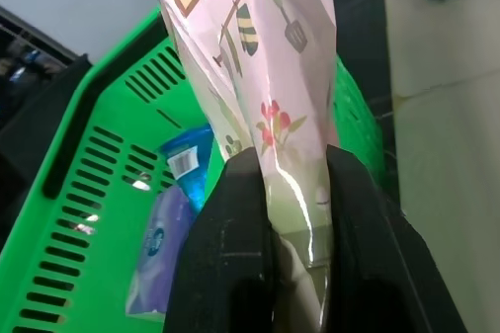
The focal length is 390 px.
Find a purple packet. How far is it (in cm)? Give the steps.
Position in the image: (171, 215)
Edges: (142, 317), (179, 188)
Span in pixels = √((179 - 142)² + (317 - 188)²) = 134 px
Actual span ≈ 11.3 cm
Distance = focal length · actual span / span in pixels = 390 · 11.3 / 134 = 32.9 cm
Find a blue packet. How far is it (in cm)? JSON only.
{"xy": [187, 152], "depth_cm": 38.5}
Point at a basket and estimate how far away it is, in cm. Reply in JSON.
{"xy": [48, 315], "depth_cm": 30.2}
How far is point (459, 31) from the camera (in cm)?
28.5
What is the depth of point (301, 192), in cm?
6.2
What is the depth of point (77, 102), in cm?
36.2
